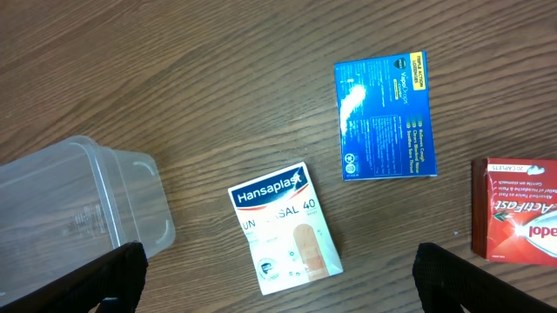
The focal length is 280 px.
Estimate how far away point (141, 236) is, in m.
0.266
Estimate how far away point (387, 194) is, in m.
0.281
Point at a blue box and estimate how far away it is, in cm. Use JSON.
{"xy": [387, 148], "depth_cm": 25.6}
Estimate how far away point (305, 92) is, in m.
0.301
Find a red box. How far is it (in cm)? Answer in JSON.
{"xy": [513, 182], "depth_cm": 23.1}
